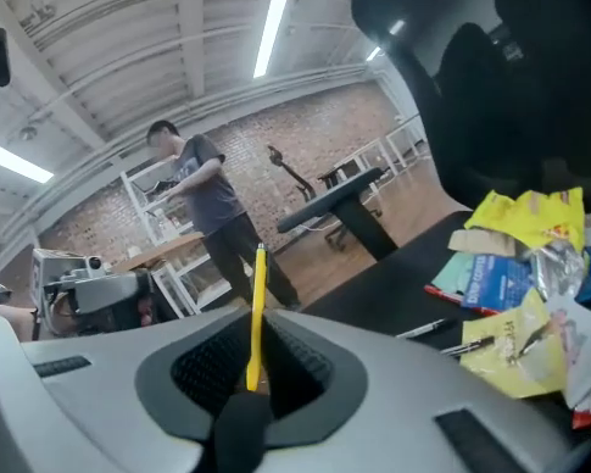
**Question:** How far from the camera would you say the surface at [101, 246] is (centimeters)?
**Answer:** 171.0 centimeters

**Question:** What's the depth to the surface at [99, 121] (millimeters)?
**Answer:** 1226 millimeters

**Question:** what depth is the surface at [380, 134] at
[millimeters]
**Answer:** 3784 millimeters

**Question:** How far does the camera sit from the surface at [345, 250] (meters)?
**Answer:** 1.642 meters

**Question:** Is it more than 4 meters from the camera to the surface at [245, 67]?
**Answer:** no

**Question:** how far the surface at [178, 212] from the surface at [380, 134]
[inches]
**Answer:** 174.7 inches

